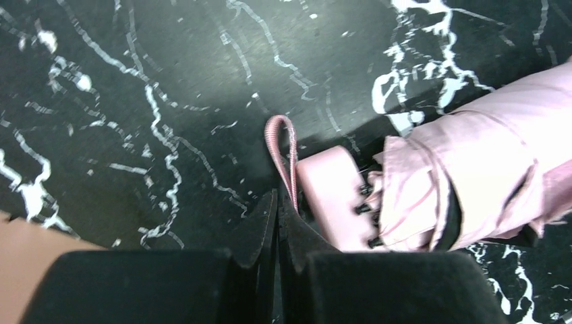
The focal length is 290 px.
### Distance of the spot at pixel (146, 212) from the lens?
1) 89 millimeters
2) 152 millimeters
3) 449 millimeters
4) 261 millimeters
2

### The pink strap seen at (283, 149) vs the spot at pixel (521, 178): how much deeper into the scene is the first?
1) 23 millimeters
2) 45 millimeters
2

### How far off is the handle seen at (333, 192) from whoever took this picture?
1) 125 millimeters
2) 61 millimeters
1

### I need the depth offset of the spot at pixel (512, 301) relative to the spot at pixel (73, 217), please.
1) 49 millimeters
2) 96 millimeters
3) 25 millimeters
1

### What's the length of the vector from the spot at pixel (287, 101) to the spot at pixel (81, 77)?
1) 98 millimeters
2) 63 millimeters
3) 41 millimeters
1

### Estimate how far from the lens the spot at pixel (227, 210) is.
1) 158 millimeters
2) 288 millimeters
1

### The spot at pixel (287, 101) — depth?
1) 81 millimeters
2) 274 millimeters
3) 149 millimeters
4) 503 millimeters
3

